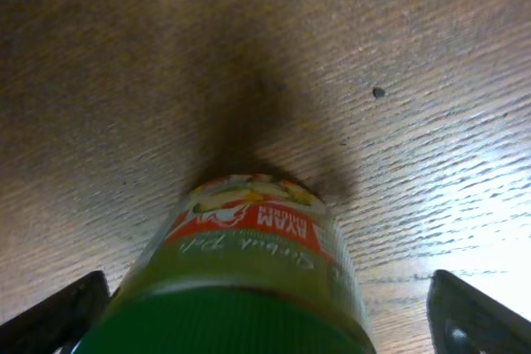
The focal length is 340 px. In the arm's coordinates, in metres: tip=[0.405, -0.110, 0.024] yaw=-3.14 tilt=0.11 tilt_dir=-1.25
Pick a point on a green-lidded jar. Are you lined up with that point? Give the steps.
Green-lidded jar: at (238, 286)
Going straight down, the gripper lands at: (275, 229)
Offset right in the picture ≈ -0.005 m
Offset up in the picture ≈ 0.022 m, ignoring height (the point only appears below the landing spot because of the viewpoint)
Picture right, in the arm's axes = (cos(yaw), sin(yaw)) = (cos(-3.14), sin(-3.14)) = (-1.000, -0.002)
Picture up, in the arm's axes = (-sin(yaw), cos(yaw)) = (0.002, -1.000)
Move = offset right × picture right + offset up × picture up = -0.005 × (-1.000, -0.002) + 0.022 × (0.002, -1.000) = (0.005, -0.022) m
Goal = tip + move = (0.405, -0.110) + (0.005, -0.022) = (0.410, -0.132) m
Distance to move = √(0.005² + (-0.022)²) = 0.023 m
Lined up (within 0.02 m)? 0.023 ≥ 0.02, so no
